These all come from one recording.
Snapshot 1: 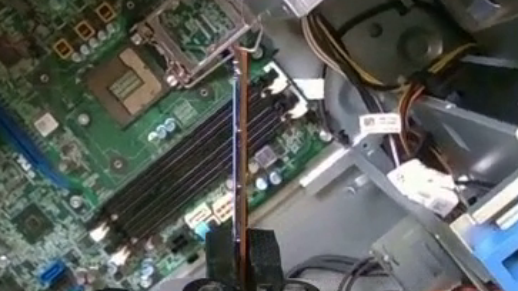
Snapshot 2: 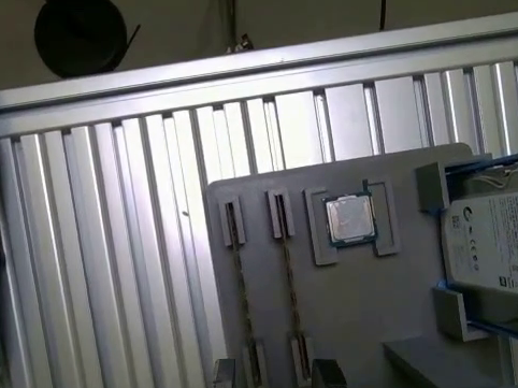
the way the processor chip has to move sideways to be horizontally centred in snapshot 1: right.
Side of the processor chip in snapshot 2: right.
